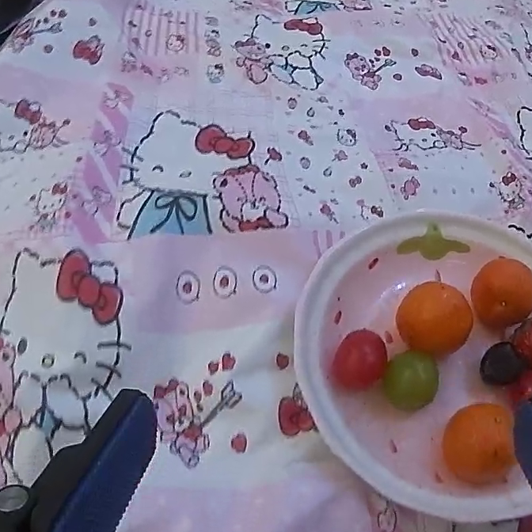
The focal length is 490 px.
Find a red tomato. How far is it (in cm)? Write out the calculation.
Pixel: (359, 362)
Endpoints: (348, 389), (371, 331)
Apparent size = sqrt((371 - 348)**2 + (389 - 331)**2) = 62 px
True size ~ 3.4 cm
Distance = focal length * true size / apparent size = 490 * 3.4 / 62 = 26.9 cm
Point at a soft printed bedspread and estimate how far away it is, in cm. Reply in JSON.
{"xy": [125, 209], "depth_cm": 28.6}
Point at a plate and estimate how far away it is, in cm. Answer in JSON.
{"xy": [359, 283], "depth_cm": 30.0}
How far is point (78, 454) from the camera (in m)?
0.08
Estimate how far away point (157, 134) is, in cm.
34.4
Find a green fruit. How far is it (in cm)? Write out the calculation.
Pixel: (411, 380)
Endpoints: (403, 410), (417, 352)
Apparent size = sqrt((417 - 403)**2 + (410 - 352)**2) = 60 px
True size ~ 3.2 cm
Distance = focal length * true size / apparent size = 490 * 3.2 / 60 = 26.1 cm
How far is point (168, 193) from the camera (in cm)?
29.7
